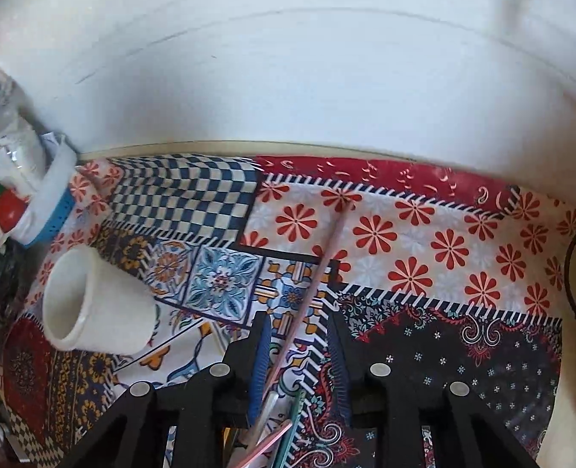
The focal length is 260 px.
pixel (407, 136) distance from lens ... 18.5 cm
pixel (190, 412) camera range ... 5.7 cm
pixel (125, 367) camera distance ... 21.0 cm
depth reading for pixel (220, 310) ... 21.9 cm
pixel (439, 395) vs pixel (293, 448) nearer ... Pixel (439, 395)
pixel (233, 92) camera depth ... 19.6 cm
